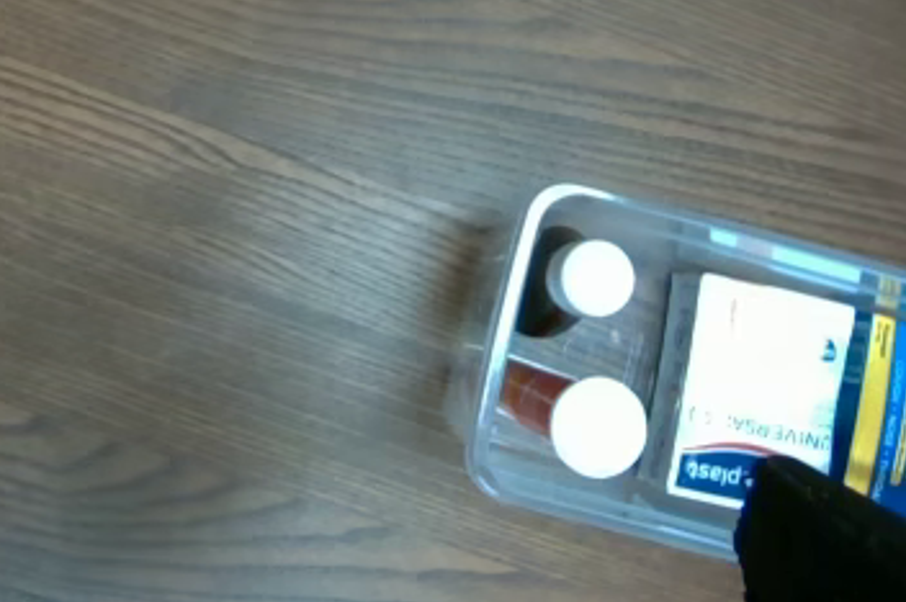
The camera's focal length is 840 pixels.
- the white cap at (600, 423) left-right relation to gripper: Right
